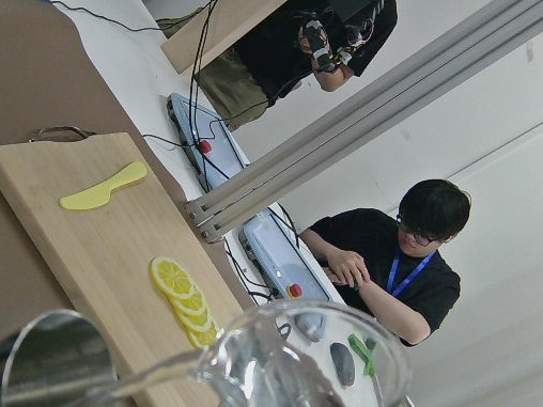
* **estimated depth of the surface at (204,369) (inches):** 4.9
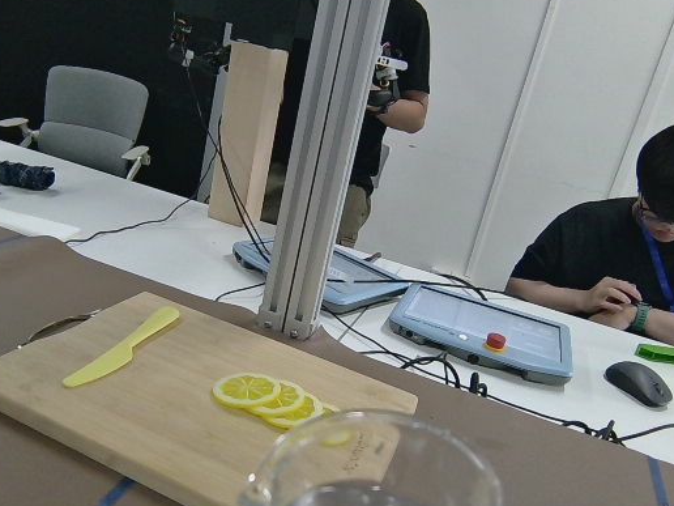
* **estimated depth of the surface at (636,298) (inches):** 54.0
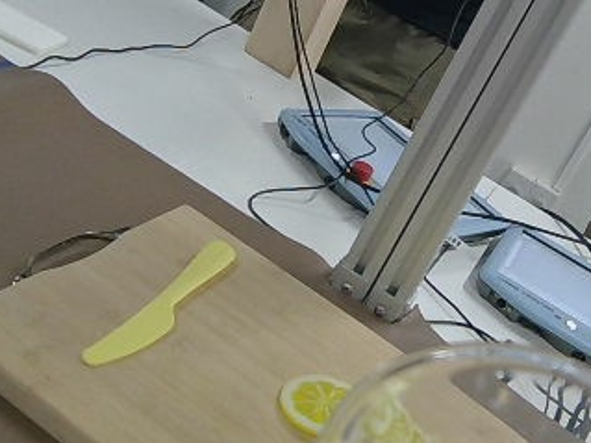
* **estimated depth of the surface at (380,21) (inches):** 64.8
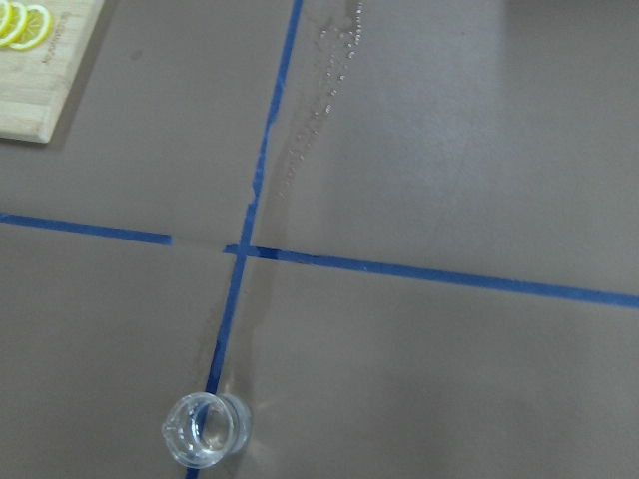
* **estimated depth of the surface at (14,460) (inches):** 15.7
